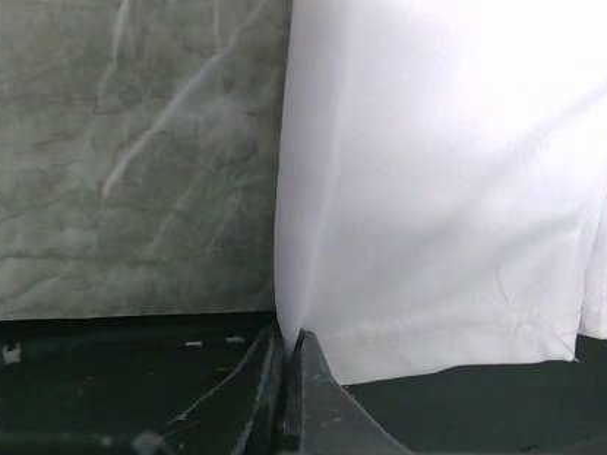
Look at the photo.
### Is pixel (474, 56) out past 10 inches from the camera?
Nope

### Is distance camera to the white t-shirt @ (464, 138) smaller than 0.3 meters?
Yep

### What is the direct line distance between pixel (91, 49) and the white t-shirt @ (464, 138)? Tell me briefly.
A string stretched from pixel (91, 49) to the white t-shirt @ (464, 138) would measure 88 millimeters.

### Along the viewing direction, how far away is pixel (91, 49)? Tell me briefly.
From the lens, pixel (91, 49) is about 107 millimeters away.

